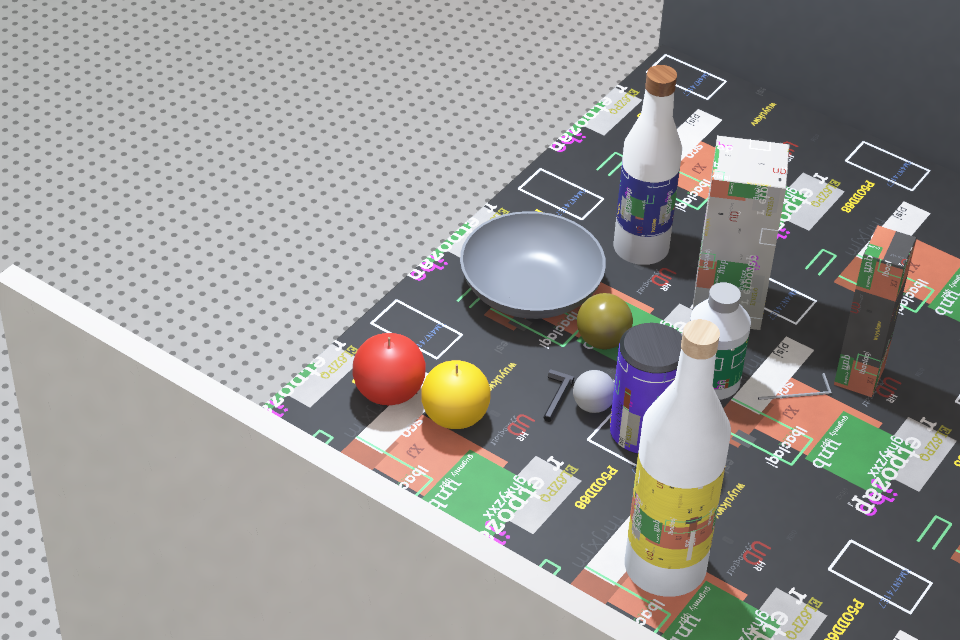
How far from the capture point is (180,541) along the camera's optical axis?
5.304 feet

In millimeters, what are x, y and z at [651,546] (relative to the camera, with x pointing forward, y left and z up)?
(1786, -152, -201)

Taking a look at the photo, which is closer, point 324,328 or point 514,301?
point 514,301

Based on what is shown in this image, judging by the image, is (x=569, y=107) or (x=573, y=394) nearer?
(x=573, y=394)

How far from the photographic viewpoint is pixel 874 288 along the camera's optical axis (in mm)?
1919

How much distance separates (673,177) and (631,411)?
288mm

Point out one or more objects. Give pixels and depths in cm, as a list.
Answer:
- hex key (802, 394): 200.9 cm
- bottle (679, 473): 170.9 cm

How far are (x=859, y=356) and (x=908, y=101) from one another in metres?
0.41

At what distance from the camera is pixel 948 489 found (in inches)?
75.96

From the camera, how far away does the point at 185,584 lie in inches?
65.18

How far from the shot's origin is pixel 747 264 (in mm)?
2016

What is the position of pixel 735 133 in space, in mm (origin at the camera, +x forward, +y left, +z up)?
(2304, -292, 213)

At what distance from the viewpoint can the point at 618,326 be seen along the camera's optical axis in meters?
2.01

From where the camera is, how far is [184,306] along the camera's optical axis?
326.1 cm

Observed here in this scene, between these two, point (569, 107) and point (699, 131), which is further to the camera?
point (569, 107)

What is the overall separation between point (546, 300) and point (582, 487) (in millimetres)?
253

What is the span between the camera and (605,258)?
2.15 meters

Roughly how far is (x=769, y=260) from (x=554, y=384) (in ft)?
0.81
